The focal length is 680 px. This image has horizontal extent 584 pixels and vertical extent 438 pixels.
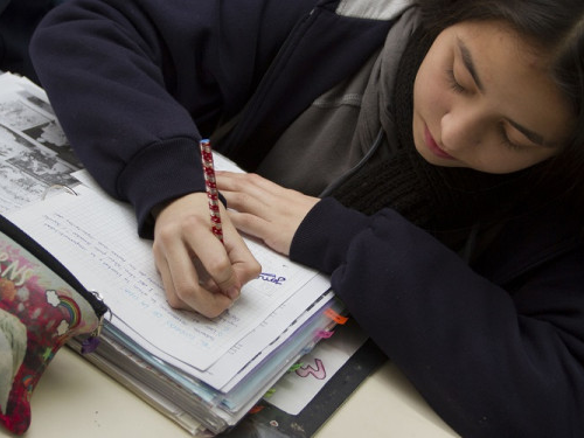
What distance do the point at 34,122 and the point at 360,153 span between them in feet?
1.57

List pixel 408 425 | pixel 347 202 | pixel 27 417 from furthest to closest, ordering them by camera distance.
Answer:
pixel 347 202, pixel 408 425, pixel 27 417

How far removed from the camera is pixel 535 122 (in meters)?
0.77

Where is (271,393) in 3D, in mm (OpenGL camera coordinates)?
(-22, -184, -718)

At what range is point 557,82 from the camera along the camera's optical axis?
741 millimetres

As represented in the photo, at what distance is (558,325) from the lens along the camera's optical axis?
0.83 metres

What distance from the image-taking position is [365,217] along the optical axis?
0.86 metres

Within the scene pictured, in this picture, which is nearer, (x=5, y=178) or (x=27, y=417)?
(x=27, y=417)

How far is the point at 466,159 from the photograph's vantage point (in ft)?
2.78

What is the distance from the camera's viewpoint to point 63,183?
0.87 m

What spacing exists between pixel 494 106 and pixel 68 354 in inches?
21.1

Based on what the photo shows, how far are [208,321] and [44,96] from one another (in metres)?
0.53

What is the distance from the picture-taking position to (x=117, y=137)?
2.80ft

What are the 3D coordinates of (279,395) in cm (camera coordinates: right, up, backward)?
(-1, -19, -72)

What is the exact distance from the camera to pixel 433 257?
813mm

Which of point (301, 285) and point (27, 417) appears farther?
point (301, 285)

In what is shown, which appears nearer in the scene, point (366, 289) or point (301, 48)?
point (366, 289)

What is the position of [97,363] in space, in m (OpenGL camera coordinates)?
(-0.20, -0.15, -0.70)

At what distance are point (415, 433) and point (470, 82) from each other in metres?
0.40

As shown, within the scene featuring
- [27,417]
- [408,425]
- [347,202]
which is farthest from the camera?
[347,202]

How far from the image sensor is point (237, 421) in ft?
2.13

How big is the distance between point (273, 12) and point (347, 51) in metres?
0.13

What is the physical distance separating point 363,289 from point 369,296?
0.01 metres
